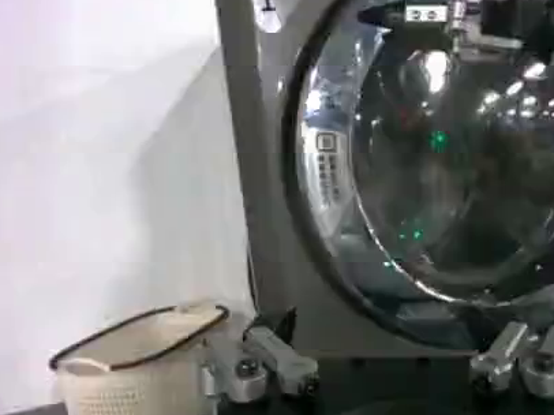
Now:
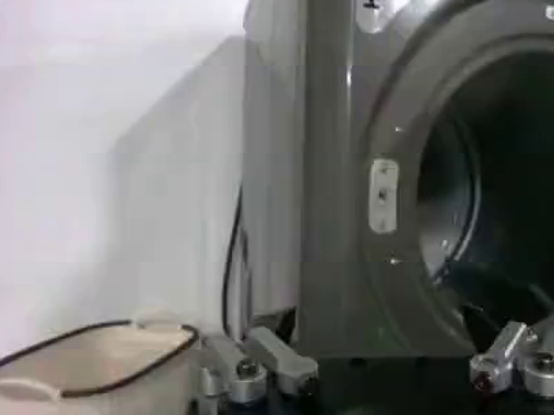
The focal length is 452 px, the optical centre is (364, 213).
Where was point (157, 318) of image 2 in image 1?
[197, 303]
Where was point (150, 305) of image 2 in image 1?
[189, 292]
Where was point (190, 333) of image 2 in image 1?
[221, 312]
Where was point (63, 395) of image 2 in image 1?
[112, 368]
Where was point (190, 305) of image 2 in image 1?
[223, 291]
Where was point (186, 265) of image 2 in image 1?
[214, 254]
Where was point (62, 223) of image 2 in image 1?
[105, 232]
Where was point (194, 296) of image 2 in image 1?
[225, 280]
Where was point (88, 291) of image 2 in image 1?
[136, 287]
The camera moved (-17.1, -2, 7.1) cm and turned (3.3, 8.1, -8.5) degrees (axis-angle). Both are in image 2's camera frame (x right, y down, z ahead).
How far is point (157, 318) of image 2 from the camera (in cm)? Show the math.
Same point in image 1: (197, 303)
Lens distortion: small
Without the rotation = (197, 303) rotated by (-3.3, -8.1, 8.5) degrees = (103, 305)
Parallax in x = 103 − 157 = -54 px
Pixels from centre = 103 − 364 = -261 px
Depth = (focal length × move right − pixels from centre × move ahead) / parallax = (452 × (-17.1) − (-261) × 7.1) / (-54) = (-7729.2 − (-1853.1)) / (-54) = -5876.1 / (-54) = 108.8 cm
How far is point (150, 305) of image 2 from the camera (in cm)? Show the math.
Same point in image 1: (189, 292)
Lens distortion: small
Without the rotation = (189, 292) rotated by (-3.3, -8.1, 8.5) degrees = (96, 292)
Parallax in x = 96 − 150 = -54 px
Pixels from centre = 96 − 364 = -268 px
Depth = (focal length × move right − pixels from centre × move ahead) / parallax = (452 × (-17.1) − (-268) × 7.1) / (-54) = (-7729.2 − (-1902.8)) / (-54) = -5826.4 / (-54) = 107.9 cm
